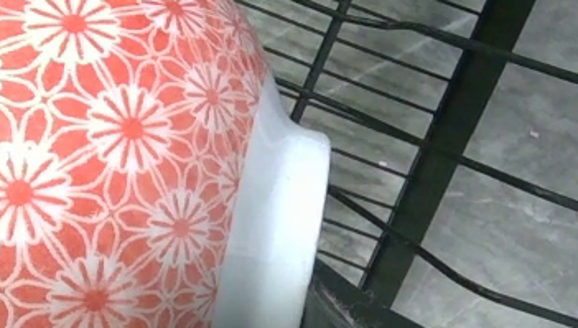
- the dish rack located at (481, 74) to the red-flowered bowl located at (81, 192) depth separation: 260 millimetres
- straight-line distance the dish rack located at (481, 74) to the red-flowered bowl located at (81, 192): 287 millimetres
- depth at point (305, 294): 115 millimetres
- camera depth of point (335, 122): 404 millimetres
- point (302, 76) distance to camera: 399 millimetres
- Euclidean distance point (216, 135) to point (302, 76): 299 millimetres
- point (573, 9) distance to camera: 407 millimetres
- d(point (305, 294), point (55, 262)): 42 millimetres
